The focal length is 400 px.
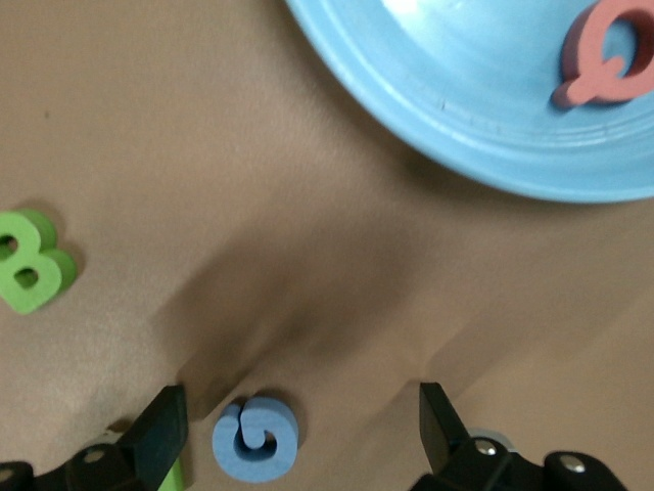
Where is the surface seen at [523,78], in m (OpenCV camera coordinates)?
(0.063, -0.055, 0.127)

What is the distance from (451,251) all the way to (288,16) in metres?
0.094

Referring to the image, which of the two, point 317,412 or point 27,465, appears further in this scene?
point 317,412

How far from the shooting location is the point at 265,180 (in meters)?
0.133

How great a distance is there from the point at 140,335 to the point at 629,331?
0.602 ft

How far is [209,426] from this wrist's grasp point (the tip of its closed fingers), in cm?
3.8

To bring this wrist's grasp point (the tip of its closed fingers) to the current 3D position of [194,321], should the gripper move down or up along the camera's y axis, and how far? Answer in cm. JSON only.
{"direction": "up", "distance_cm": 3.3}

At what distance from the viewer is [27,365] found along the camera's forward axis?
0.469 ft

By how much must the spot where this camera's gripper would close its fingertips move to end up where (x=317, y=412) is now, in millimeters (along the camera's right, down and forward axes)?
(6, 4, -12)

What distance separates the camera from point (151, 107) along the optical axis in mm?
128

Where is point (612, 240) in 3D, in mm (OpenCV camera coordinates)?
(103, -2, 142)

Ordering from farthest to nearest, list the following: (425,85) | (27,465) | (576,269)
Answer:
(576,269), (425,85), (27,465)

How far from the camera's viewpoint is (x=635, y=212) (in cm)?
14.1

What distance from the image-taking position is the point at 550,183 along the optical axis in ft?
0.366

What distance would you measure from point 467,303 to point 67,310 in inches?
5.67

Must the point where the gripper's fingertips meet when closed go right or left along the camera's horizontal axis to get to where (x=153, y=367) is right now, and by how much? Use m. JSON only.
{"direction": "left", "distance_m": 0.054}

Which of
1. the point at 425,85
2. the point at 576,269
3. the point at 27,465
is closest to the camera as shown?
the point at 27,465

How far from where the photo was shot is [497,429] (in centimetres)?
15.6

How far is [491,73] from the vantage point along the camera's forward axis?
0.414 ft

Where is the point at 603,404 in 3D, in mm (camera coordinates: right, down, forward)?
(109, 62, 156)

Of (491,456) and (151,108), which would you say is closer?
(491,456)

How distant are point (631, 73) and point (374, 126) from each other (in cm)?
8.2

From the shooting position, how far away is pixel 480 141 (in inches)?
4.77

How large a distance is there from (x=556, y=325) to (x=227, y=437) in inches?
5.10

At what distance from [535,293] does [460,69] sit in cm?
8.4

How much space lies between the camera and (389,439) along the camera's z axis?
0.155m
